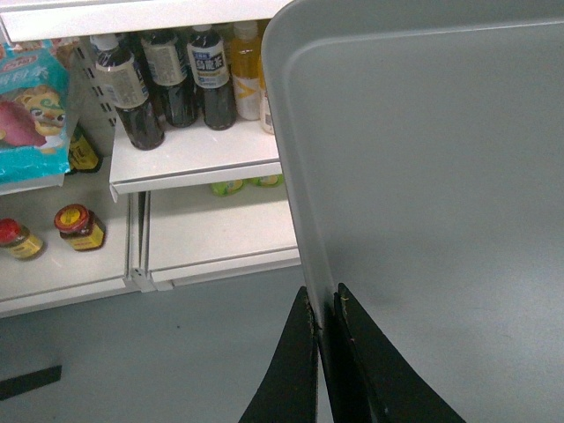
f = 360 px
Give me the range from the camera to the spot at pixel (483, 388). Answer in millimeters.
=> 93 mm
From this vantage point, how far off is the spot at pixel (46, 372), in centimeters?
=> 82.2 cm
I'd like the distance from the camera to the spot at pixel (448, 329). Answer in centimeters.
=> 9.9 cm
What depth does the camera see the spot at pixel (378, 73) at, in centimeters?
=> 14.4 cm
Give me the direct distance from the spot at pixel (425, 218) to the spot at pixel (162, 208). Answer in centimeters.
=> 88.9 cm
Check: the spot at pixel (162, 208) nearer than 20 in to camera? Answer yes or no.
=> no
